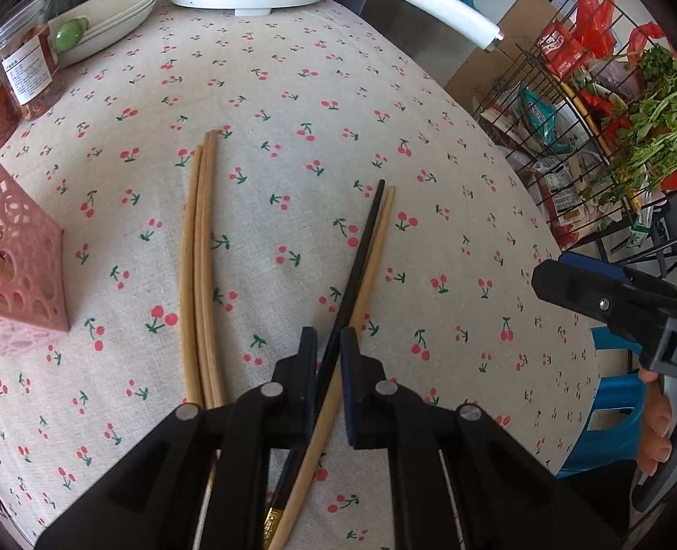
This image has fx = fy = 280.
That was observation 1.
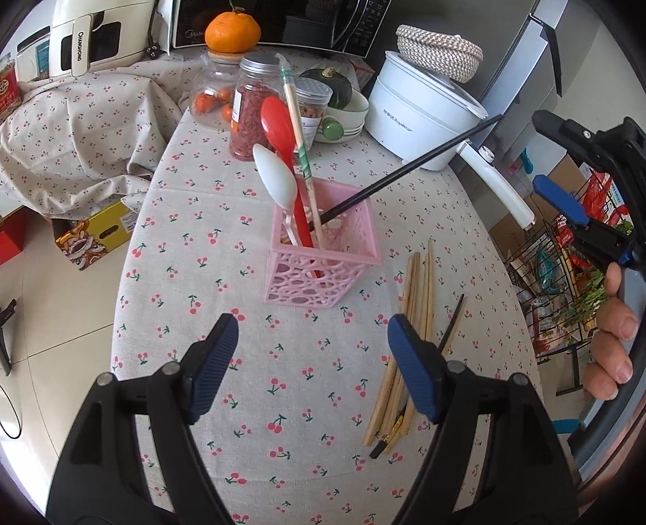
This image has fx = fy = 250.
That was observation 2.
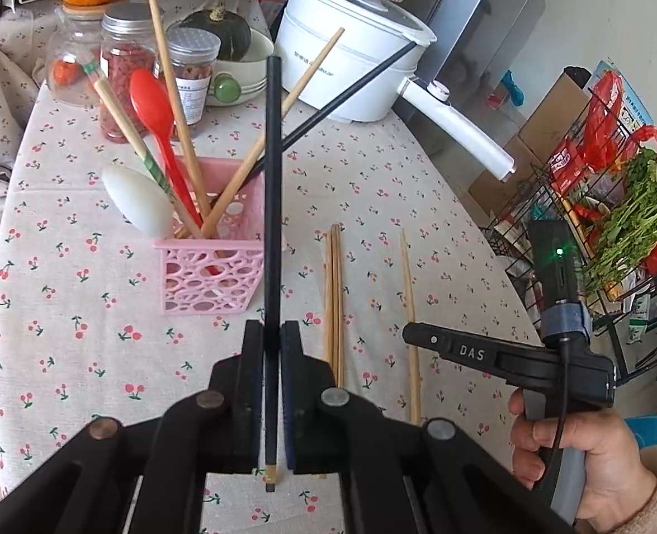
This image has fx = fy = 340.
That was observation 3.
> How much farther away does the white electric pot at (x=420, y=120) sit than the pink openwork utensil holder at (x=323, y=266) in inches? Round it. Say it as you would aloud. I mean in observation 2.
seven inches
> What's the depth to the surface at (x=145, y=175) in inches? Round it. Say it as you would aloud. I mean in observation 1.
five inches
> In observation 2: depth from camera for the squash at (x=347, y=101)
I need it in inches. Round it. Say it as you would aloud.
fourteen inches
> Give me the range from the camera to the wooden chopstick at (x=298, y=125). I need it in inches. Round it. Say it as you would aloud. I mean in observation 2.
six inches
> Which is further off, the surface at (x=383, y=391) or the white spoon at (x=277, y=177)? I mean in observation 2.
the surface at (x=383, y=391)
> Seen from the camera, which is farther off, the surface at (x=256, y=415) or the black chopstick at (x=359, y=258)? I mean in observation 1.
the black chopstick at (x=359, y=258)
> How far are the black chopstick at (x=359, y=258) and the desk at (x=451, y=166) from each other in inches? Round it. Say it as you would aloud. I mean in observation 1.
five inches
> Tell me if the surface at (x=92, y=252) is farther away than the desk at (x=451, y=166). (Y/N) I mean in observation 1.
N
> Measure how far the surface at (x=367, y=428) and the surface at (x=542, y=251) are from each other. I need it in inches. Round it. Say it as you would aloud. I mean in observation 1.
nine inches
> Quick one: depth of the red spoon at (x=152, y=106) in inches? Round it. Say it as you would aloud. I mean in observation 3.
seven inches
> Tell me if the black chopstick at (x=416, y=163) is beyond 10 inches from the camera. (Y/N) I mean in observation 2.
N
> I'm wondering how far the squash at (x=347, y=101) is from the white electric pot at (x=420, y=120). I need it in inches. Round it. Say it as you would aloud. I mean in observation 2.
five inches
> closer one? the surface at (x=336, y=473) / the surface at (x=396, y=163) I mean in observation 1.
the surface at (x=336, y=473)
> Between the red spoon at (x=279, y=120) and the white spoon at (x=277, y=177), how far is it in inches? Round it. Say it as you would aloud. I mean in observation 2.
two inches
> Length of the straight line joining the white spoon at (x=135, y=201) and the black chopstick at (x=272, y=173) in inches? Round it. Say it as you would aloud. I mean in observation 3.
three inches
